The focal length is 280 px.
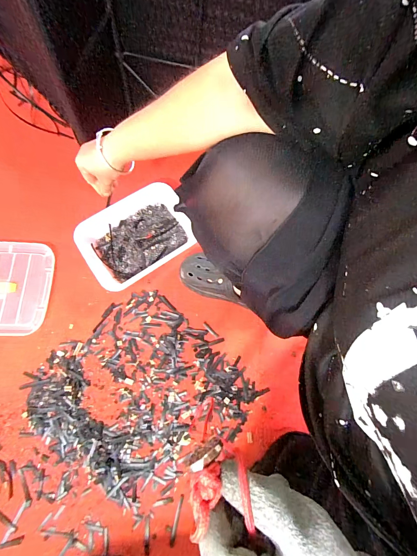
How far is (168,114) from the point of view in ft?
1.07

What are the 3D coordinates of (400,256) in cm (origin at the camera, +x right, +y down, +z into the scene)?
(12.4, -1.4, 18.6)

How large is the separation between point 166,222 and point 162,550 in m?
0.75

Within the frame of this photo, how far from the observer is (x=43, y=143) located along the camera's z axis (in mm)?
870

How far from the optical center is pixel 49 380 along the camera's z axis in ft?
2.25

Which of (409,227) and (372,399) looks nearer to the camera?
(409,227)

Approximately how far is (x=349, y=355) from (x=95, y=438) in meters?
0.64

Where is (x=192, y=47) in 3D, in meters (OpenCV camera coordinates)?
(-0.041, -0.585, 0.684)

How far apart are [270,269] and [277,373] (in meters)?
0.47

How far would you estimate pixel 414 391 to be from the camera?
17.9 centimetres

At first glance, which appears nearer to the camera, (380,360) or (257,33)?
(380,360)

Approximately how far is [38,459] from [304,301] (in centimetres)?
68.7

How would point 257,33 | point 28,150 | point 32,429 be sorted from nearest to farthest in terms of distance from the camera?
1. point 257,33
2. point 32,429
3. point 28,150

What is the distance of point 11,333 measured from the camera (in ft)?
2.30

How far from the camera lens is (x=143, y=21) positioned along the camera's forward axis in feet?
2.10

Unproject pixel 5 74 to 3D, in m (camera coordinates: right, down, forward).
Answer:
(-0.720, -0.724, 0.942)

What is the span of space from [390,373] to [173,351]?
23.16 inches

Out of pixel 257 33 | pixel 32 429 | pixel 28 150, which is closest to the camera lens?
pixel 257 33

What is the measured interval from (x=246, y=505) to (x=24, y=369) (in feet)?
2.27

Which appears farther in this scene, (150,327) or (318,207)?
(150,327)

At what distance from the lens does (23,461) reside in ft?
2.11

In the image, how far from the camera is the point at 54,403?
0.67m

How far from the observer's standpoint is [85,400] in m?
0.68
